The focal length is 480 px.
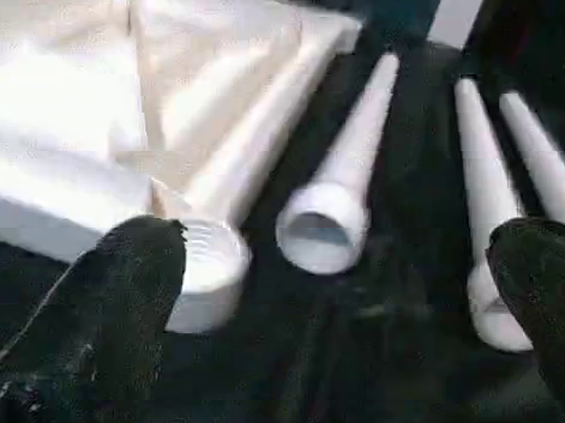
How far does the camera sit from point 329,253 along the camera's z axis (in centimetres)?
30.7

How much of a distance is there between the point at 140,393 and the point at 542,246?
76mm

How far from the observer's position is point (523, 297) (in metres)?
0.091

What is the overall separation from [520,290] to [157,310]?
70 millimetres

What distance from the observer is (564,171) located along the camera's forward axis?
0.407 meters

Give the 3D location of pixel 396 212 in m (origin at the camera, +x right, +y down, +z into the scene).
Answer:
(0.088, 0.001, 0.360)

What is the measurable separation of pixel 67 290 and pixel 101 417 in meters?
0.019

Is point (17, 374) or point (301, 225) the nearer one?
point (17, 374)

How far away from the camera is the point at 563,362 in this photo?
8.1 cm

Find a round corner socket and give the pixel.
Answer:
(205, 260)

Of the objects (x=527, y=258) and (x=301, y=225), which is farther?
(x=301, y=225)

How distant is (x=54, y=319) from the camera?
0.066 m

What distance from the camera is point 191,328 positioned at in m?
0.252

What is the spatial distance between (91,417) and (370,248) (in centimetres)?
27.0

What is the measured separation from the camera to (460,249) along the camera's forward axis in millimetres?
335

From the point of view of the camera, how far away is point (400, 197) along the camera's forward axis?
0.376 m

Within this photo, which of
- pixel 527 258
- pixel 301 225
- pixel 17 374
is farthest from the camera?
pixel 301 225

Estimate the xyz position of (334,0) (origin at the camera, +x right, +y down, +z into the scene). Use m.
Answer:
(0.086, -0.354, 0.768)
